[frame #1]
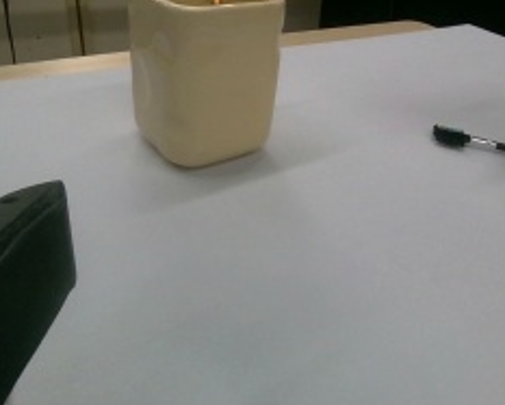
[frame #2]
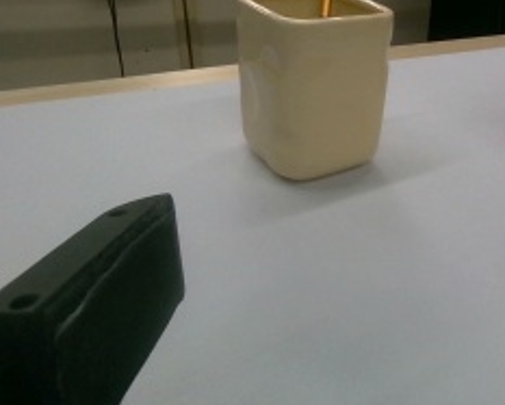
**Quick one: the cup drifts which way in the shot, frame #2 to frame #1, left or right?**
left

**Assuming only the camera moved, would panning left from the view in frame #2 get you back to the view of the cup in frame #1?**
no

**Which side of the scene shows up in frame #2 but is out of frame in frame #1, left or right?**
left

